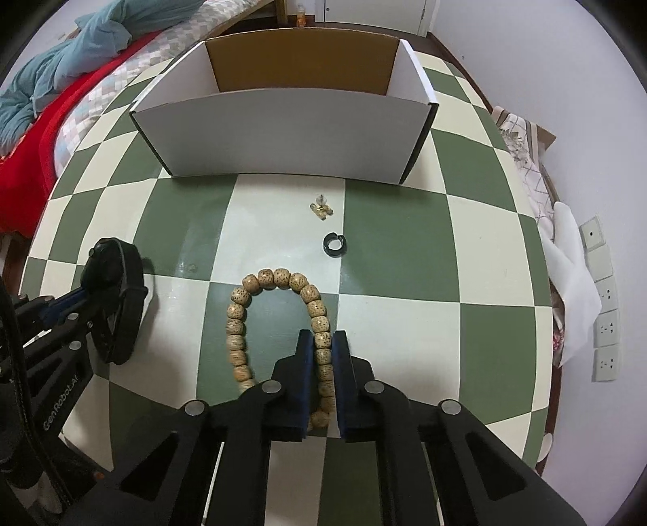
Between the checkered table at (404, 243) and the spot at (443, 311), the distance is 4.8 centimeters.
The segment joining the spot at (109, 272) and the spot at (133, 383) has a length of 7.3 centimeters.
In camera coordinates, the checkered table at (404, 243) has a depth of 14.8 centimeters.
